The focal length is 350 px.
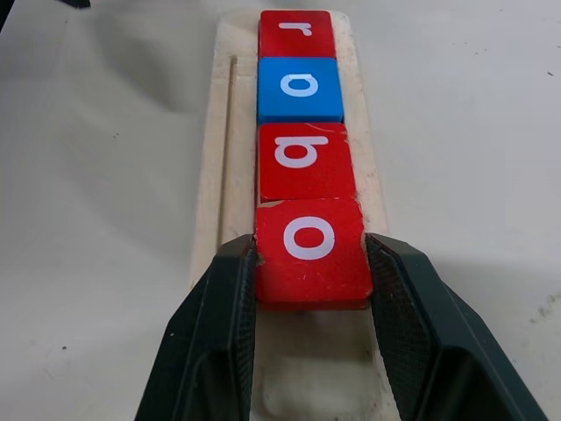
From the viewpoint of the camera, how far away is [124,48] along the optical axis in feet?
0.490

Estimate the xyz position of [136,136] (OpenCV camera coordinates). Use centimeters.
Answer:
(-5.2, -2.7, 12.7)

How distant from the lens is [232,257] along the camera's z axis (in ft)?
0.264

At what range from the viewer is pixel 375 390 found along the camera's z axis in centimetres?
8.7

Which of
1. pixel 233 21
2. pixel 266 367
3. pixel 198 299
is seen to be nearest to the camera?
pixel 198 299

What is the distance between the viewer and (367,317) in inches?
3.87

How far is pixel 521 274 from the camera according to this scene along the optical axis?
0.346ft

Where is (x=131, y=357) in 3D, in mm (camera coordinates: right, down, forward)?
(-39, 40, 93)

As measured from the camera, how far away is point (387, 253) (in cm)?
7.9

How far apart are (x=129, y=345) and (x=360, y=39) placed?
0.487ft

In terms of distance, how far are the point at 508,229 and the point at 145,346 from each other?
0.118m

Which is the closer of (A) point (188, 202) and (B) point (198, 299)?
(B) point (198, 299)

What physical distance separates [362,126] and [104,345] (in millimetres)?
110

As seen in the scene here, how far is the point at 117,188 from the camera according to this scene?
11.7cm

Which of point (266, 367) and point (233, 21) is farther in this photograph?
point (233, 21)

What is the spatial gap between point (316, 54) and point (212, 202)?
7.3 centimetres

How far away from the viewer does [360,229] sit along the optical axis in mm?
95
